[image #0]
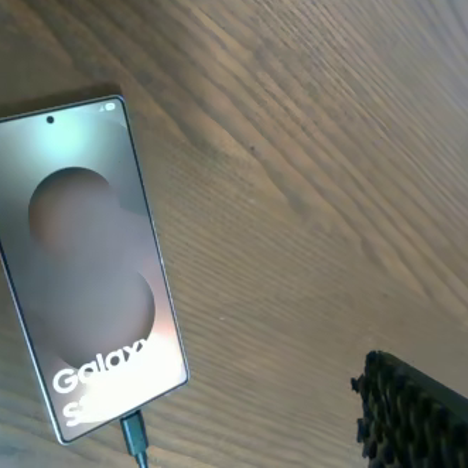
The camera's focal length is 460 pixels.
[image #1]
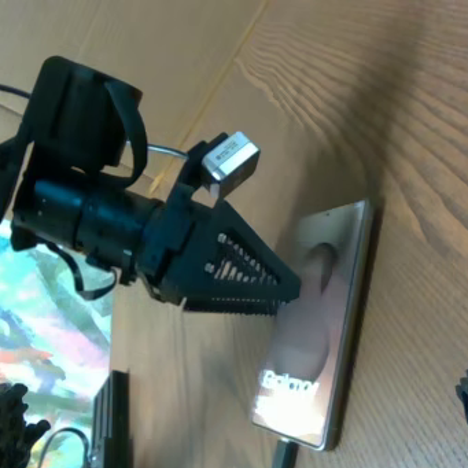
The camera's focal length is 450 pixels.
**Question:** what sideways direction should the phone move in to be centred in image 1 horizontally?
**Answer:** left

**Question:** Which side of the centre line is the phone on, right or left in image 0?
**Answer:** left

